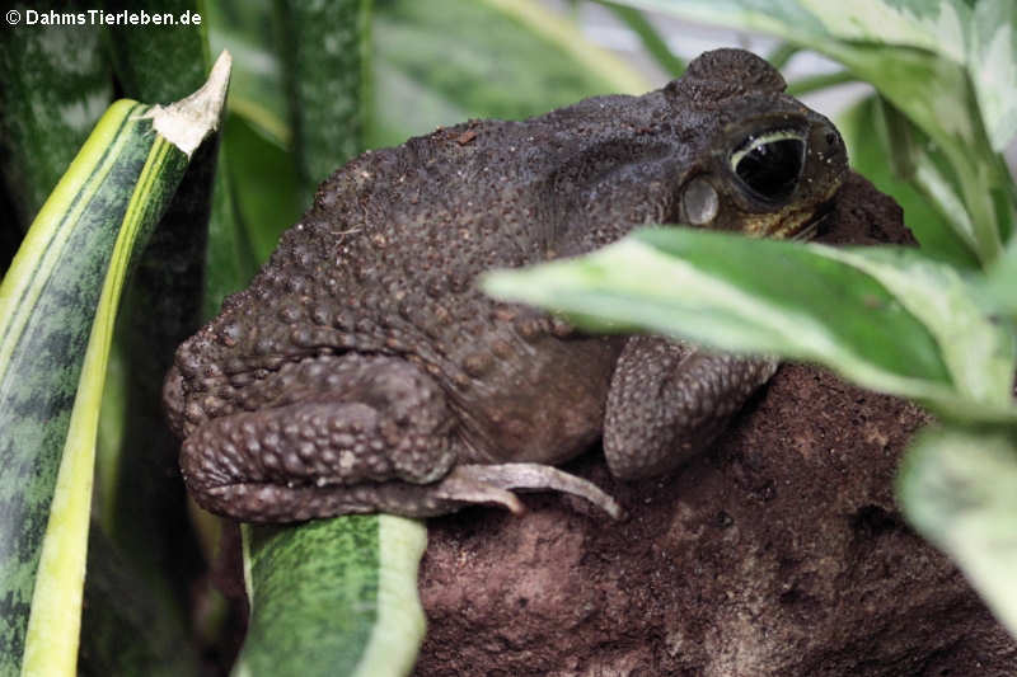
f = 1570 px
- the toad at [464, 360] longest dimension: 13.2cm.
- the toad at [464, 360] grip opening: 7.6cm.
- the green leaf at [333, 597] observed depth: 24.3cm.
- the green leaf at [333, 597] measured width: 2.8cm.
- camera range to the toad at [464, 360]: 27.7cm.
